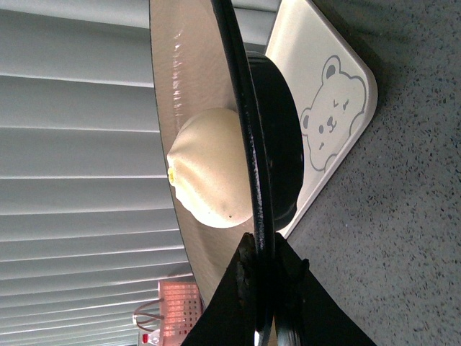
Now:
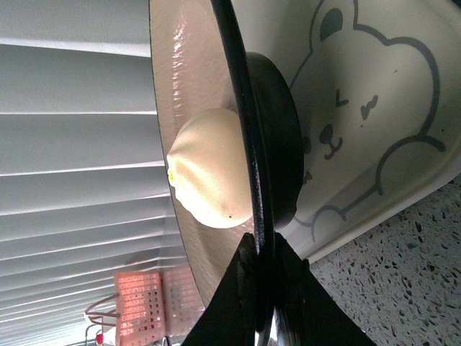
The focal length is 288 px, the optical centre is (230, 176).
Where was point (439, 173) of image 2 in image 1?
[368, 123]
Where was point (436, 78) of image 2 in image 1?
[364, 89]
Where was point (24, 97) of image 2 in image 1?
[134, 119]
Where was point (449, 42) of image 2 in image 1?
[366, 77]
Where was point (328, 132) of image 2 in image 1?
[330, 120]
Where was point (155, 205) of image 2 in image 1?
hidden
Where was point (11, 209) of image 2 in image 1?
[99, 207]
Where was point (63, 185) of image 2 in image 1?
[138, 190]
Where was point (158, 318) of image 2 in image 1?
hidden
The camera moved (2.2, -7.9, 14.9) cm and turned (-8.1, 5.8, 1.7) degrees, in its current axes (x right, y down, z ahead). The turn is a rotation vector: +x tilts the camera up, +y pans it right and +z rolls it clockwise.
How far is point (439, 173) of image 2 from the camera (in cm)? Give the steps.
Same point in image 1: (368, 123)
Lens distortion: small
With the camera's turn undone = (368, 123) rotated by (8.1, -5.8, -1.7) degrees = (336, 79)
Disparity in x = 336 - 439 = -103 px
Pixels from centre = 336 - 230 = 106 px
Depth = (focal length * move right - pixels from centre * move ahead) / disparity = (288 * 2.2 - 106 * 14.9) / (-103) = (633.6 - 1579.4) / (-103) = -945.8 / (-103) = 9.2 cm
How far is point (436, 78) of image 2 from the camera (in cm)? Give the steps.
Same point in image 1: (364, 89)
Lens distortion: small
With the camera's turn undone = (364, 89) rotated by (8.1, -5.8, -1.7) degrees = (333, 43)
Disparity in x = 333 - 436 = -103 px
Pixels from centre = 333 - 230 = 103 px
Depth = (focal length * move right - pixels from centre * move ahead) / disparity = (288 * 2.2 - 103 * 14.9) / (-103) = (633.6 - 1534.7) / (-103) = -901.1 / (-103) = 8.7 cm
